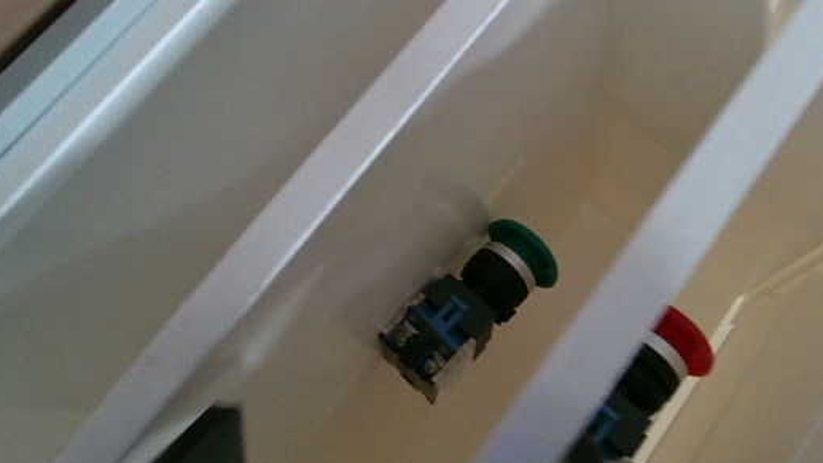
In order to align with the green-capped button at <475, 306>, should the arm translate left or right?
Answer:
From what I can see, right.
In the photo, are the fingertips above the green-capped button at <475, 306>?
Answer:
No.
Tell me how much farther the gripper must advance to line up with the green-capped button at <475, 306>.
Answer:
9.8 cm forward.
